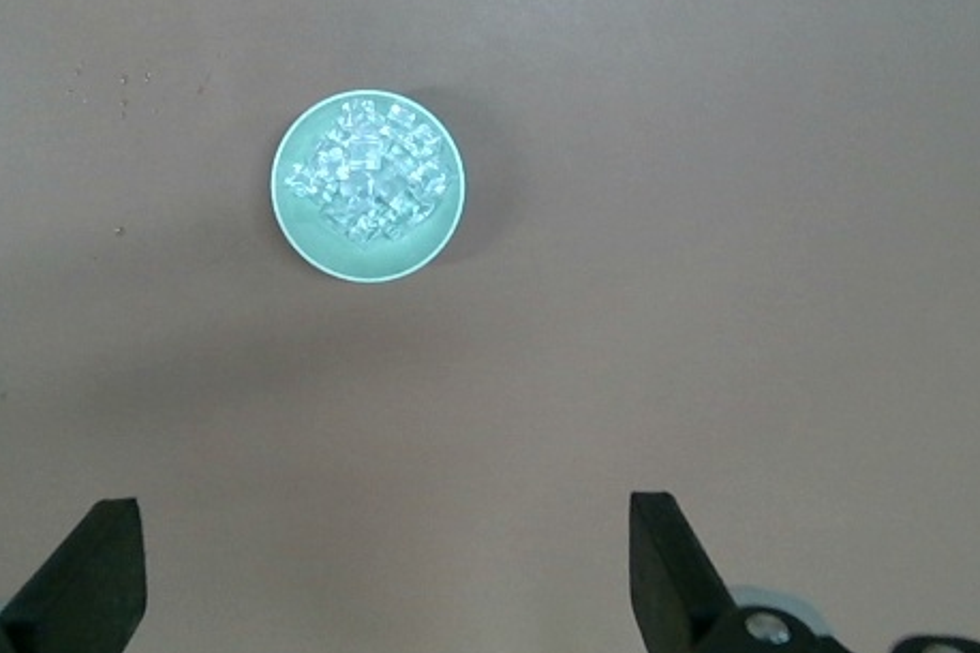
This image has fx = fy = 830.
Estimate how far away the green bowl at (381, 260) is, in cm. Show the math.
Actual span ≈ 13.3 cm
Edge pixels: (272, 186), (463, 186)
Span in pixels = 463 − 272 = 191 px
Depth = focal length × actual span ÷ span in pixels = 830 × 13.3 ÷ 191 = 57.8 cm
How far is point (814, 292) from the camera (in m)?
0.64
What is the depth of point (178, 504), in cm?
66.4
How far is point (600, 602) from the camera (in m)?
0.68
